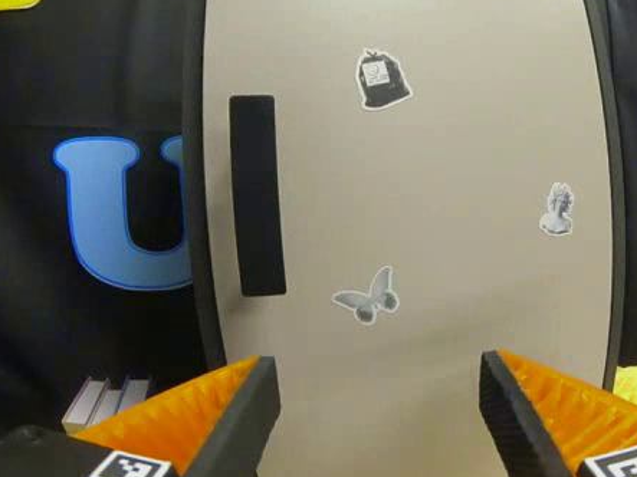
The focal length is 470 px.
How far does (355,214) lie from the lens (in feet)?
1.106

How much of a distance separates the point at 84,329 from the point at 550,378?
0.812 meters

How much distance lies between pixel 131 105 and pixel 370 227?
0.586 meters

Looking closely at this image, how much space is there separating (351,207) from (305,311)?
95mm

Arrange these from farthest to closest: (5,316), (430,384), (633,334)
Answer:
(633,334), (5,316), (430,384)

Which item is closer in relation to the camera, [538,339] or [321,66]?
[321,66]

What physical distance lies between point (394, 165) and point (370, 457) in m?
0.290

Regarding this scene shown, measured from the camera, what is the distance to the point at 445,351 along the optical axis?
36.0 cm

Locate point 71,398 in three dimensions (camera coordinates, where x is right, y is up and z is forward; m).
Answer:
(-0.486, -0.384, 0.768)

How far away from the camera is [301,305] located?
0.343m

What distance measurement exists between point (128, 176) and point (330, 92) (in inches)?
20.90

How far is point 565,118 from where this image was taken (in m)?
0.342

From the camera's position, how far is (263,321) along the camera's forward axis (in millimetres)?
343

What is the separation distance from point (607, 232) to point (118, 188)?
2.343 feet

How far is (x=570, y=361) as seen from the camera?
375 mm

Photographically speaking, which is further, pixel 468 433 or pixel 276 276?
pixel 468 433

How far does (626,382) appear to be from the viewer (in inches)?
25.01

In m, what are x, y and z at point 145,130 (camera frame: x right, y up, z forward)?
(-0.302, 0.197, 0.735)

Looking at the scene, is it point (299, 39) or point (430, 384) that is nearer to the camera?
point (299, 39)

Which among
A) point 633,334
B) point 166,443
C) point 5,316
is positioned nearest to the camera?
point 166,443

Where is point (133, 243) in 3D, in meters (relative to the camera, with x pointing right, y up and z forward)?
(-0.316, -0.022, 0.746)

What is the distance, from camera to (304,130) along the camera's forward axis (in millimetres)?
325

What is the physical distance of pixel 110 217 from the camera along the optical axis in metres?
0.735
